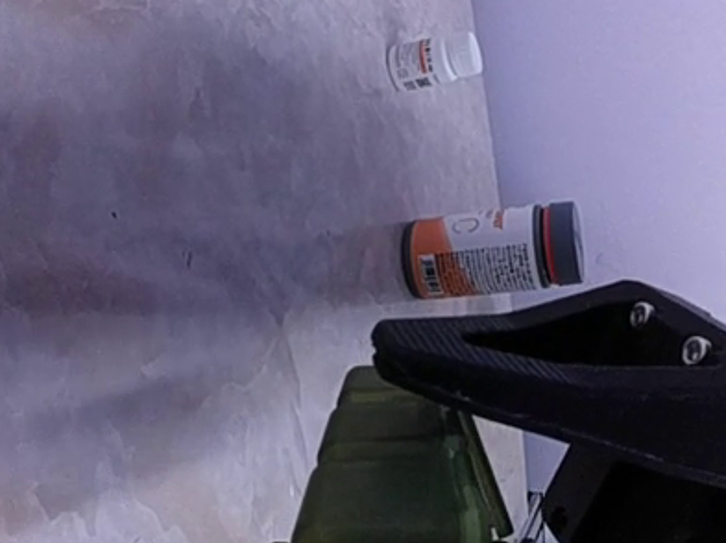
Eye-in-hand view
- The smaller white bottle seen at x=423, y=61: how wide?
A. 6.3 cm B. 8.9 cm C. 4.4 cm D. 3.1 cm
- D
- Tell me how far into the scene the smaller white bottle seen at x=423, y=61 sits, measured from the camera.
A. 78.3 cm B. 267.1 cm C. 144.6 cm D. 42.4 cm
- D
